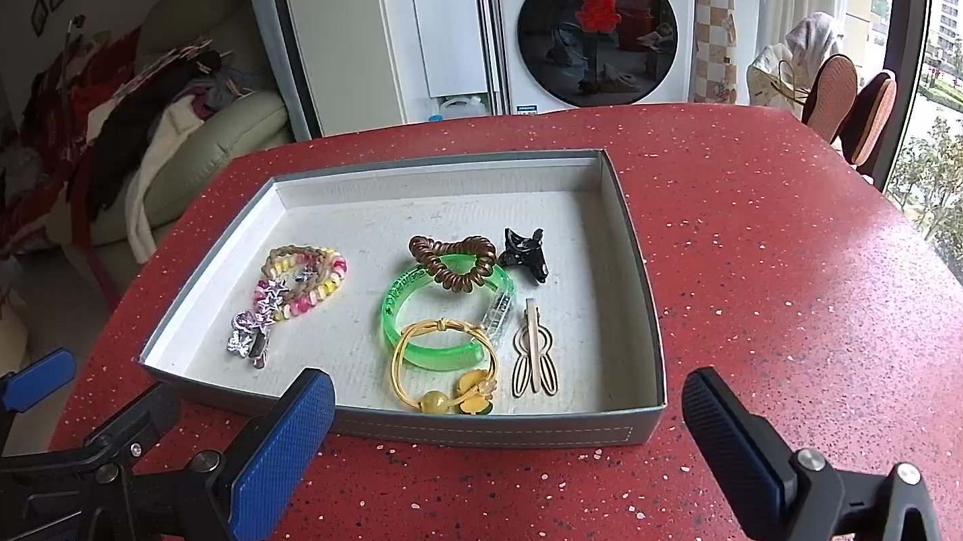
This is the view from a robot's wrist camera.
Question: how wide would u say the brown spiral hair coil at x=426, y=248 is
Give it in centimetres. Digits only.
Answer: 4.4

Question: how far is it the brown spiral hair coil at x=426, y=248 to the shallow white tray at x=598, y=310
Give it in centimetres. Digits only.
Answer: 10.4

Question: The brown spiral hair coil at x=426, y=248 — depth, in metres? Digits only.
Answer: 0.239

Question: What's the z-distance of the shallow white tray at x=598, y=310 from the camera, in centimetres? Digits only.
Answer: 22.5

